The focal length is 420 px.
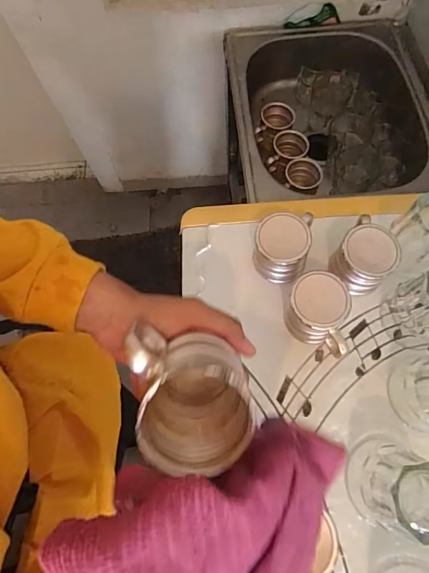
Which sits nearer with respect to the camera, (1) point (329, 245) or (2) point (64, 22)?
(1) point (329, 245)

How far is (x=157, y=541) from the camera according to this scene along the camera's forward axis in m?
0.260

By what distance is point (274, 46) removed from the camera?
874 millimetres

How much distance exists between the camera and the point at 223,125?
3.792 feet

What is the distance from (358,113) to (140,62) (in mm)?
542

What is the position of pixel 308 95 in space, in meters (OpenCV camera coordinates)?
(0.222, -0.455, 0.919)

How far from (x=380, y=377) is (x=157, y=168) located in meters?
1.086

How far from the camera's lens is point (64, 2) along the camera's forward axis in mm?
832

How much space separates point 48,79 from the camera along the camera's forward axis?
41.26 inches

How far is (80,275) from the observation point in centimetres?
34.1

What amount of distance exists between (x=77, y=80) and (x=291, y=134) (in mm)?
599

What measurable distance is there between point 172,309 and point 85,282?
7.4 cm

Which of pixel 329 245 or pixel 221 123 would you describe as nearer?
pixel 329 245

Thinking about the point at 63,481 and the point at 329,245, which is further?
the point at 329,245

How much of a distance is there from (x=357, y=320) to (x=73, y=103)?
0.990 meters

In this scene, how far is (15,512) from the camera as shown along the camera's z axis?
340mm

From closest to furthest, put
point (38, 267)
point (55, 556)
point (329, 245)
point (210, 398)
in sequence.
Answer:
point (55, 556) → point (38, 267) → point (210, 398) → point (329, 245)

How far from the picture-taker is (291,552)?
11.17 inches

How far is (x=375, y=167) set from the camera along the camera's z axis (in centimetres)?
84.0

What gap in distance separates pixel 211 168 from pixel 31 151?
769 mm

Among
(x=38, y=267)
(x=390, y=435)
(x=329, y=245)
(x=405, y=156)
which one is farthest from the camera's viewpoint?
(x=405, y=156)

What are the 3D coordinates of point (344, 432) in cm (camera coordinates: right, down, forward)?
(16.3, 17.5, 55.3)

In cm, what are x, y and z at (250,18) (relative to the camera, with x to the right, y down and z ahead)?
(8.0, -60.0, 84.3)
